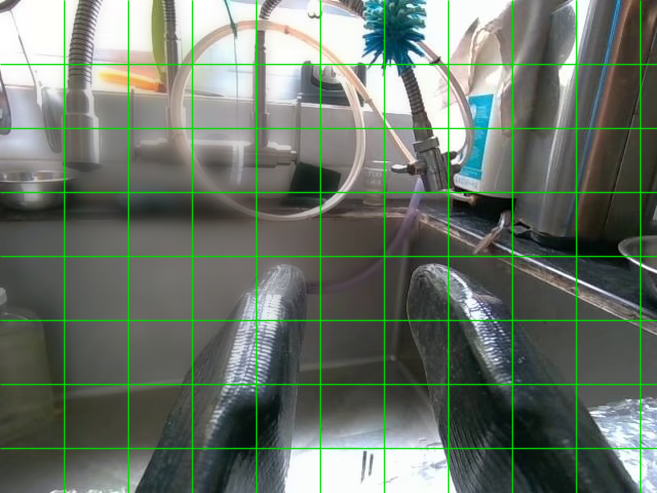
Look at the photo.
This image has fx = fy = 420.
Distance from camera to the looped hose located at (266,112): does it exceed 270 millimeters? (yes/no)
yes
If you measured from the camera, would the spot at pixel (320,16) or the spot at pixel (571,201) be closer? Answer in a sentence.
Between the spot at pixel (320,16) and the spot at pixel (571,201), the one that comes first in depth is the spot at pixel (571,201).
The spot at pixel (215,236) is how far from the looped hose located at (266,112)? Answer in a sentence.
The distance separating the looped hose located at (266,112) and the spot at pixel (215,236) is roughly 159 millimeters.
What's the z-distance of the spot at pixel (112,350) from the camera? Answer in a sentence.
Looking through the camera, the spot at pixel (112,350) is about 491 millimeters away.
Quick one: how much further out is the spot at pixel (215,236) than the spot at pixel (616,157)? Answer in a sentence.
The extra depth of the spot at pixel (215,236) over the spot at pixel (616,157) is 105 millimeters.
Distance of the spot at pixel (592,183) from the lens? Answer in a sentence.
The spot at pixel (592,183) is at a depth of 393 millimeters.
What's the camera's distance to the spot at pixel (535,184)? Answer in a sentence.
The spot at pixel (535,184) has a depth from the camera of 439 millimeters.
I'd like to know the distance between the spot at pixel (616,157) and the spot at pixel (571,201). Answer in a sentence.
The distance of the spot at pixel (616,157) from the spot at pixel (571,201) is about 55 millimeters.
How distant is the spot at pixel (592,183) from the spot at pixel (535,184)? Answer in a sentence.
Between the spot at pixel (535,184) and the spot at pixel (592,183), the distance is 57 millimeters.
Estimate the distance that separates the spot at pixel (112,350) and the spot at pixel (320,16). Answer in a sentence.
A string stretched from the spot at pixel (112,350) to the spot at pixel (320,16) would measure 466 millimeters.
